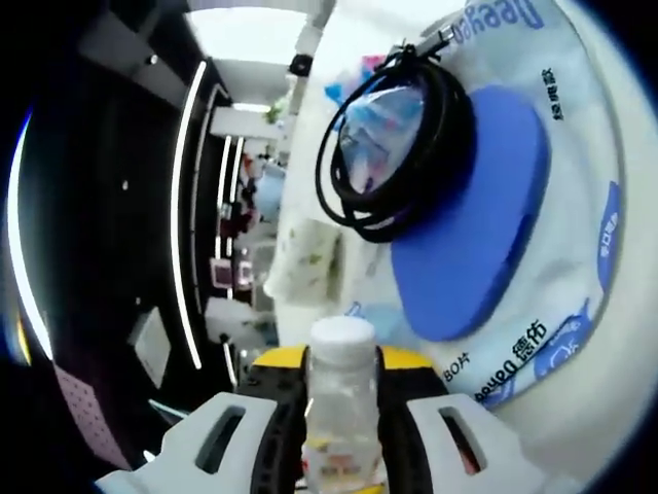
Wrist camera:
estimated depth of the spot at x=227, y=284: 328.3 centimeters
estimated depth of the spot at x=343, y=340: 9.3 centimeters
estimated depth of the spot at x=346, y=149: 11.9 centimeters
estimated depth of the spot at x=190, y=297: 438.6 centimeters
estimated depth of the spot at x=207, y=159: 457.5 centimeters
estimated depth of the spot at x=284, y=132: 267.5 centimeters
